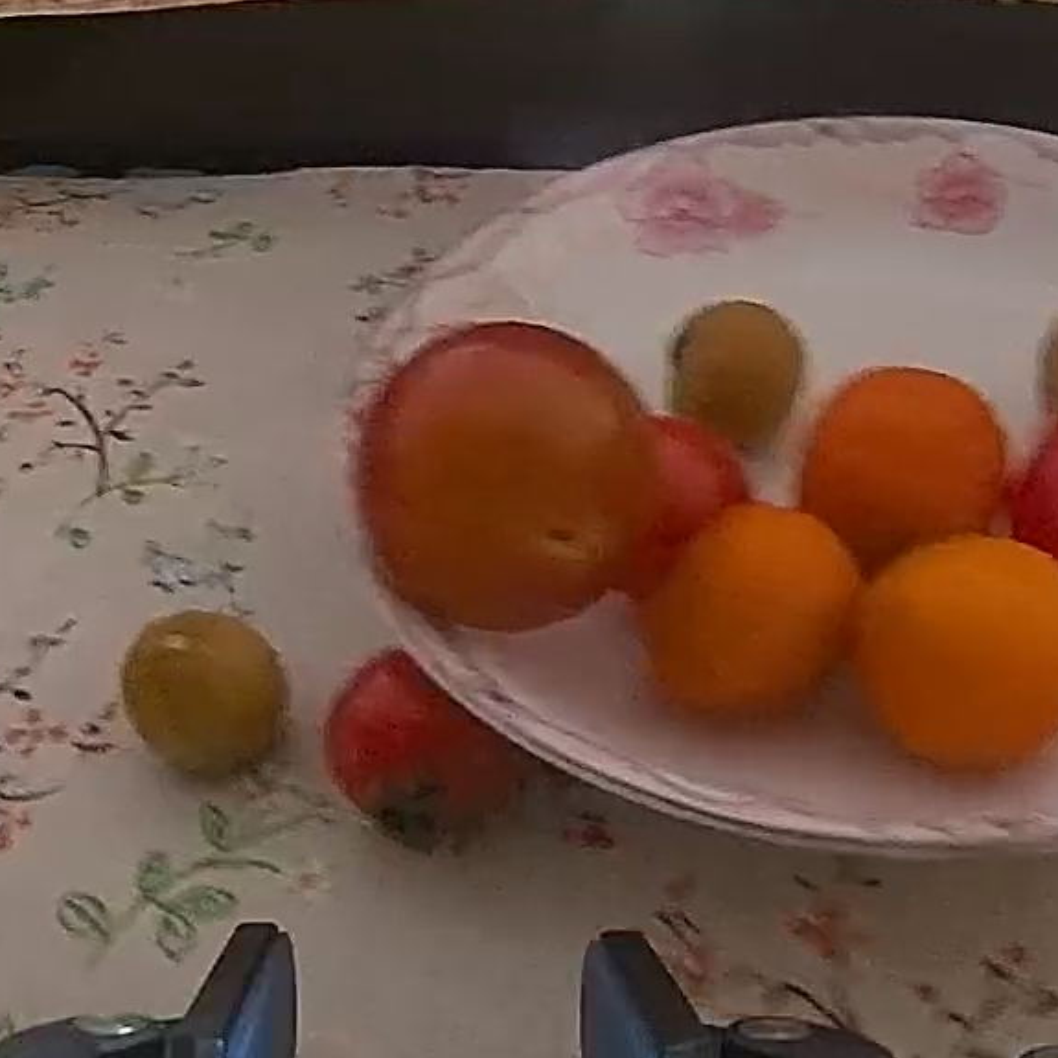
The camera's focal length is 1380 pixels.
Should the large red tomato seen at (506,457) go down or up in the frame in order to reach the floral plate seen at (904,241)?
A: down B: up
B

Could you check if the red cherry tomato seen at (700,473) is to the left or right of the large red tomato seen at (506,457) in this image?
A: left B: right
B

would the floral plate seen at (904,241) travel farther from the camera or closer to it on its way to the large red tomato seen at (506,457)?
A: closer B: farther
A

Does the brownish round fruit seen at (742,365) appear to the left or to the right of the large red tomato seen at (506,457) in the frame?
A: right B: left
A

Relative to where the floral plate seen at (904,241) is in the frame, is the red cherry tomato seen at (700,473) up or down?
A: up B: down
B

Moving the brownish round fruit seen at (742,365) horizontally to reach the floral plate seen at (904,241): right or left?
A: right B: left
A

Is the large red tomato seen at (506,457) narrow enough to fit between the fingers when they open to 3 inches?
A: No B: Yes
B

